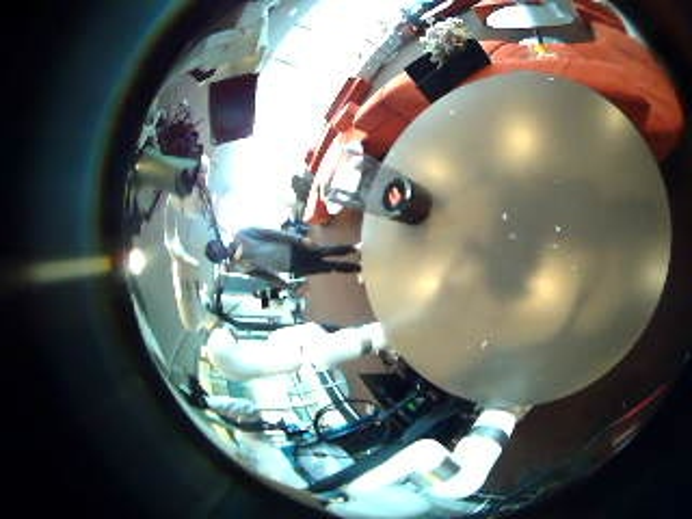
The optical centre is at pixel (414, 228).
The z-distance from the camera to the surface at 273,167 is 3.527m.
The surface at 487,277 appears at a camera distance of 0.307m.
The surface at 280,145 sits 3.396m from the camera.
